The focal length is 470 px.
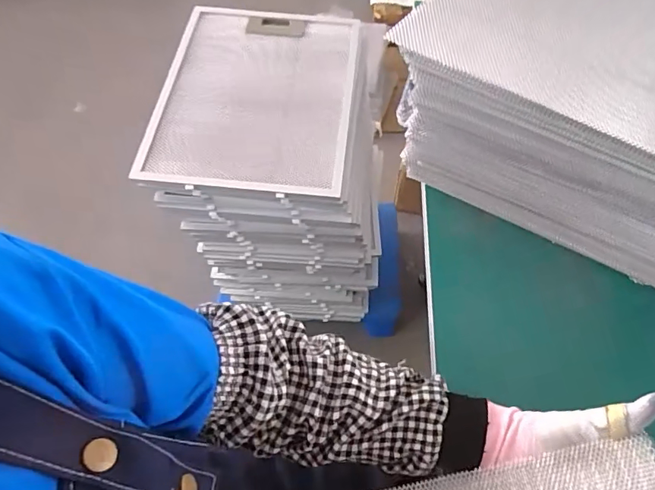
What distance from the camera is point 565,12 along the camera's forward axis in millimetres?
496

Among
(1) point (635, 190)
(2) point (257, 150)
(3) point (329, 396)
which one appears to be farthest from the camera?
(2) point (257, 150)

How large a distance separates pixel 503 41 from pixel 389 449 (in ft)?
1.507

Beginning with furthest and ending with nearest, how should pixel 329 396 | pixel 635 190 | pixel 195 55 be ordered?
pixel 195 55 > pixel 635 190 > pixel 329 396

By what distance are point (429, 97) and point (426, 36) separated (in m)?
0.087

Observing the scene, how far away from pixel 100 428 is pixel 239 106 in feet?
1.858

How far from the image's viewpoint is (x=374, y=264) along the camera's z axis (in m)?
0.858

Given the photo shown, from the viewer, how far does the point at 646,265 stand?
0.478 meters

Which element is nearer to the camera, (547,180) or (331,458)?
(331,458)

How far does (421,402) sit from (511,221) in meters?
0.270

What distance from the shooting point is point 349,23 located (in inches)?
31.65

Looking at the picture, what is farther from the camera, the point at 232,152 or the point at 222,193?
the point at 232,152

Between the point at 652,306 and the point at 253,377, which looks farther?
the point at 652,306

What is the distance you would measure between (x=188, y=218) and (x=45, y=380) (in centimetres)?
49.6

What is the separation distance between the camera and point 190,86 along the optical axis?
2.476 feet

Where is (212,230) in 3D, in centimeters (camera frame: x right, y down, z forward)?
(-17.0, -1.9, 72.6)

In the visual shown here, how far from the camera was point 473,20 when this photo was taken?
0.514m

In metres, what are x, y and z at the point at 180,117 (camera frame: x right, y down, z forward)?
(-0.212, -0.186, 0.722)

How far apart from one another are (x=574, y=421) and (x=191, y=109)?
0.642 metres

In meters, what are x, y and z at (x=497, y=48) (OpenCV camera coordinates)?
(0.201, -0.228, 0.543)

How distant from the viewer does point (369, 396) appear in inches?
14.86

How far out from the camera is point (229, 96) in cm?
73.1

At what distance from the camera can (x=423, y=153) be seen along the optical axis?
547 mm
